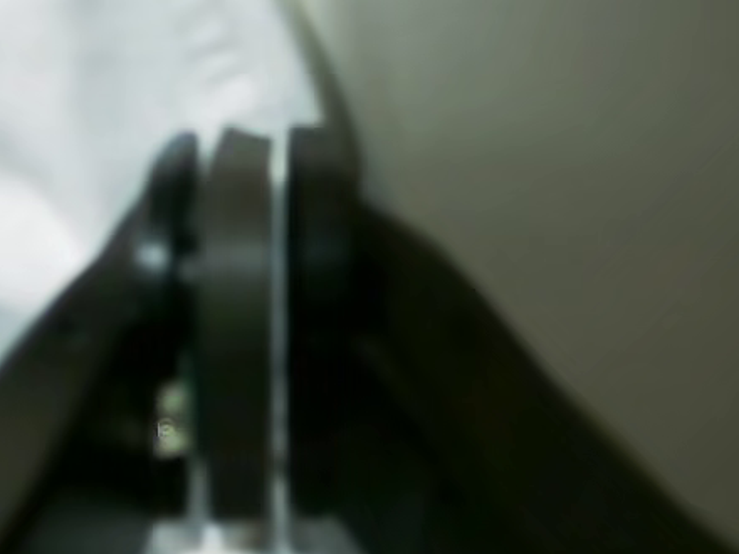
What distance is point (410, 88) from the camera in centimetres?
12.9

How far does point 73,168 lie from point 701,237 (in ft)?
0.278

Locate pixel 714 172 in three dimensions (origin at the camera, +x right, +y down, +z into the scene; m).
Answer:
(0.043, -0.013, 0.121)

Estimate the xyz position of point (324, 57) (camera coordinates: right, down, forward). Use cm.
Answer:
(-0.7, -3.1, 13.1)

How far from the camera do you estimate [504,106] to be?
0.127 m

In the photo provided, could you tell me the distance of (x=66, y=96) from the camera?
0.417 feet

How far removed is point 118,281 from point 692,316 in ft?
0.240

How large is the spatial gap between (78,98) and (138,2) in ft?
0.053

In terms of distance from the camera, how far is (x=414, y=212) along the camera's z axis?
0.425 feet

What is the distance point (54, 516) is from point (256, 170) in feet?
0.151

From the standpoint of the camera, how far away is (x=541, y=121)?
4.94 inches

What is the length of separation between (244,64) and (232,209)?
0.039 metres

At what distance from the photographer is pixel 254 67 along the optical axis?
0.125 m

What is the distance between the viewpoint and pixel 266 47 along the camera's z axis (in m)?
0.126

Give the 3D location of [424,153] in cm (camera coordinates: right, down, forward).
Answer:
(0.7, -1.7, 12.9)

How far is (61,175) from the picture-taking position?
128mm

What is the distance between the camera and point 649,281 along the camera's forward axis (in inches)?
4.84
